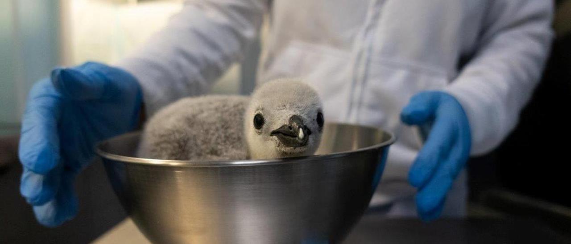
The camera is separated from the metal bowl rim by 0.393 m.
Going straight from the metal bowl rim near 237,162 to the blue latex glove near 71,132 covers 0.267 m.
The photo places the blue latex glove near 71,132 at a depth of 0.589 m.
